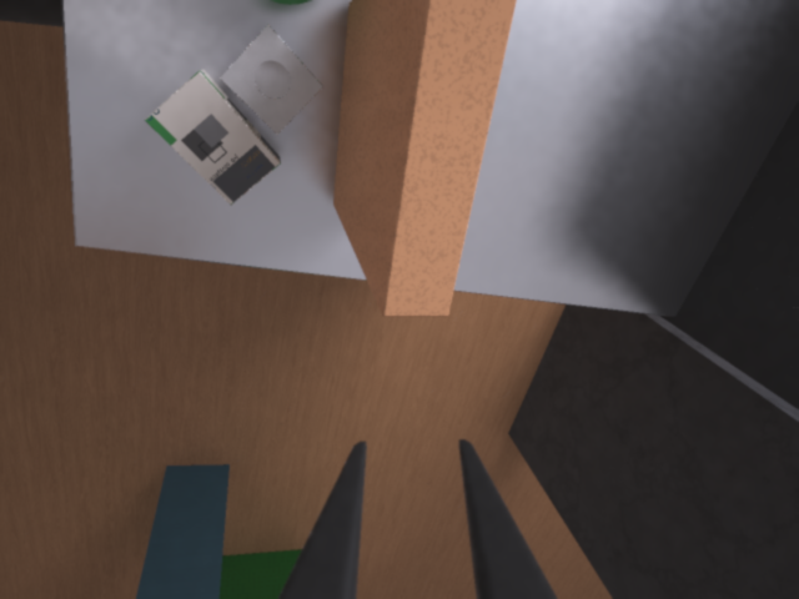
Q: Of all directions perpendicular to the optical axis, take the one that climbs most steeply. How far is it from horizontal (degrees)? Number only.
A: 32
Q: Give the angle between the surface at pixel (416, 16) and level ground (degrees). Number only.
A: 90
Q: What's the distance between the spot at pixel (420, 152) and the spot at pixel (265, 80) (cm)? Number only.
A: 23
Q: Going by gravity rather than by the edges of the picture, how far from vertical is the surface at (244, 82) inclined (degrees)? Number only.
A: 90
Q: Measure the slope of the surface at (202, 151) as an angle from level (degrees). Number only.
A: 0
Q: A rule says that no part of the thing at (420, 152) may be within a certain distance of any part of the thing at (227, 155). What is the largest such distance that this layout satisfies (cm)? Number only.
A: 5
